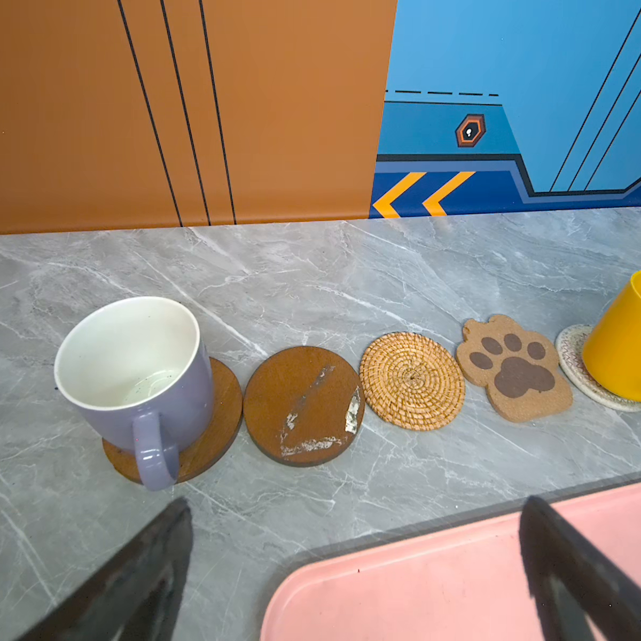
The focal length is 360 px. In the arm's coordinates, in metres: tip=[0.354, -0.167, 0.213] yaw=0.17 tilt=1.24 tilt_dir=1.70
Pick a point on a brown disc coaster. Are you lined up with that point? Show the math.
Brown disc coaster: at (304, 397)
Going straight down, the gripper lands at: (316, 622)
Gap right in the image ≈ -0.022 m
Gap up in the image ≈ 0.148 m
Image right, in the arm's axes = (cos(yaw), sin(yaw)) = (cos(0.17), sin(0.17)) = (0.986, 0.169)
Image up, in the arm's axes = (-sin(yaw), cos(yaw)) = (-0.169, 0.986)
Move = gap right × image right + gap up × image up = -0.022 × (0.986, 0.169) + 0.148 × (-0.169, 0.986) = (-0.047, 0.142) m
Goal = tip + move = (0.354, -0.167) + (-0.047, 0.142) = (0.307, -0.025) m
Distance to move = √((-0.047)² + 0.142²) = 0.150 m
Lined up (within 0.02 m)? 0.150 ≥ 0.02, so no
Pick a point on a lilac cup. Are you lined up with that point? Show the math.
Lilac cup: at (133, 375)
Going straight down, the gripper lands at: (316, 622)
Gap right in the image ≈ -0.163 m
Gap up in the image ≈ 0.146 m
Image right, in the arm's axes = (cos(yaw), sin(yaw)) = (cos(0.17), sin(0.17)) = (0.986, 0.169)
Image up, in the arm's axes = (-sin(yaw), cos(yaw)) = (-0.169, 0.986)
Move = gap right × image right + gap up × image up = -0.163 × (0.986, 0.169) + 0.146 × (-0.169, 0.986) = (-0.185, 0.116) m
Goal = tip + move = (0.354, -0.167) + (-0.185, 0.116) = (0.169, -0.051) m
Distance to move = √((-0.185)² + 0.116²) = 0.218 m
Lined up (within 0.02 m)? 0.218 ≥ 0.02, so no
